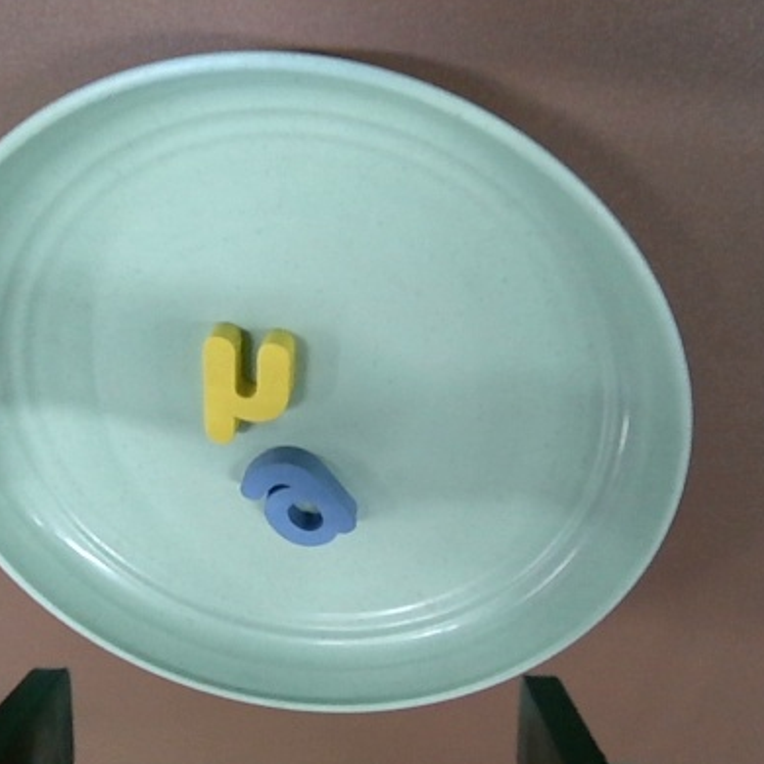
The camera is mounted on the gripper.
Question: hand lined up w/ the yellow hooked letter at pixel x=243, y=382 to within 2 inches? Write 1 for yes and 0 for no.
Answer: 0

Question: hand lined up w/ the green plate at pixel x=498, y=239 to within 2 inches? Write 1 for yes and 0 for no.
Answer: 0

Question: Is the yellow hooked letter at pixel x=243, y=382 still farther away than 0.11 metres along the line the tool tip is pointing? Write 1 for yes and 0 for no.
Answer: 0

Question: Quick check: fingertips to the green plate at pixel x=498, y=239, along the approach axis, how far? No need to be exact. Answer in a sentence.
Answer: The forward offset of the green plate at pixel x=498, y=239 from the gripper's fingertips along the gripper's axis is 2 centimetres.

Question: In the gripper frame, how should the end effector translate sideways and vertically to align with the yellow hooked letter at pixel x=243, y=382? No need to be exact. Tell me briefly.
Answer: You'd move 2 centimetres to the left and 7 centimetres up.

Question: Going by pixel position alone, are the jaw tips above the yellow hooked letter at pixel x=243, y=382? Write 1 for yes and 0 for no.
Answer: 0.

